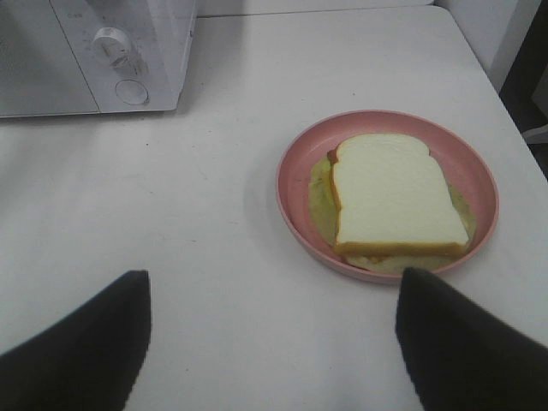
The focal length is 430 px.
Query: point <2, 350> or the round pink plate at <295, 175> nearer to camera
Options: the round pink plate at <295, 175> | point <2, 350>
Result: point <2, 350>
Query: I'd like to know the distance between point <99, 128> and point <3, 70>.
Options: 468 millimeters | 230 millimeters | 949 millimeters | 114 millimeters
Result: 114 millimeters
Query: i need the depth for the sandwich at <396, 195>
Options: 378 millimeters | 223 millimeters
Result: 378 millimeters
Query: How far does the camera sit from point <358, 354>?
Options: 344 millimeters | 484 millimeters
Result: 344 millimeters
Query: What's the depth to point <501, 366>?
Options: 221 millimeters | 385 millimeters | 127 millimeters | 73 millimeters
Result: 73 millimeters
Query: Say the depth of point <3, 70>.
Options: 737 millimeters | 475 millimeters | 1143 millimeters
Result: 475 millimeters
